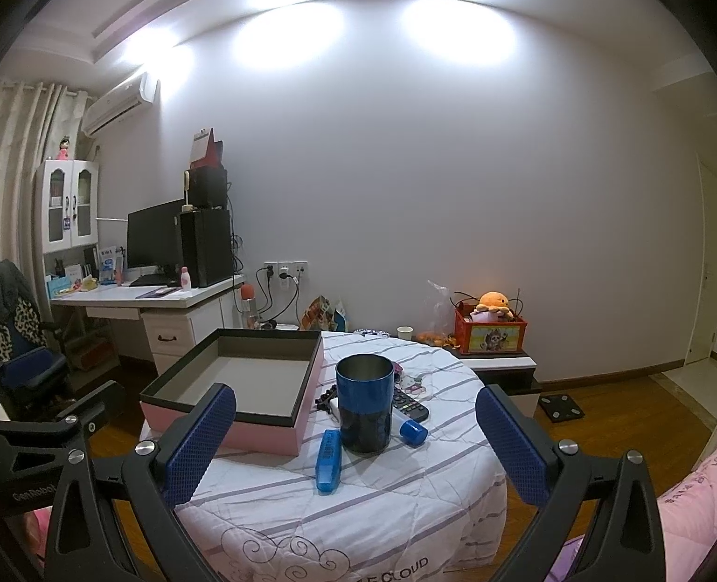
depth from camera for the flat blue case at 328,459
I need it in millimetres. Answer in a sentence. In camera coordinates, the flat blue case at 328,459 has a depth of 280 mm.
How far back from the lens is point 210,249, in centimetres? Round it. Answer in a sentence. Point 210,249 has a depth from the camera of 124 cm.
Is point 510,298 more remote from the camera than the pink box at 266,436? Yes
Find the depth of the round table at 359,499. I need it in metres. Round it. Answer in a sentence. The camera sees the round table at 359,499 at a depth of 0.23 m.
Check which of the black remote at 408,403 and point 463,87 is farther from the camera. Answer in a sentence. From the camera's viewpoint, the farther of the black remote at 408,403 and point 463,87 is point 463,87.
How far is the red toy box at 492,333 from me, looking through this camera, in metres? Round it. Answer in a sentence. The distance from the camera to the red toy box at 492,333 is 1.22 m.
